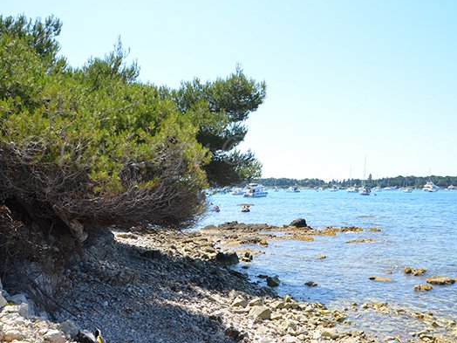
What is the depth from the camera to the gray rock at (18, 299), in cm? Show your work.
Edge pixels: (7, 300), (26, 298)
Actual span parallel to the image plane ≈ 26.9 cm
Span in the image = √((26 − 7)² + (300 − 298)²) = 19 px
Focal length ≈ 490 px
Depth = focal length × actual span / span in the image = 490 × 26.9 / 19 = 693.7 cm
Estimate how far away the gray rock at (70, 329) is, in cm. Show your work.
Edge pixels: (61, 322), (76, 336)
Actual span parallel to the image plane ≈ 28.3 cm
Span in the image = √((76 − 61)² + (336 − 322)²) = 21 px
Depth = focal length × actual span / span in the image = 490 × 28.3 / 21 = 660.3 cm
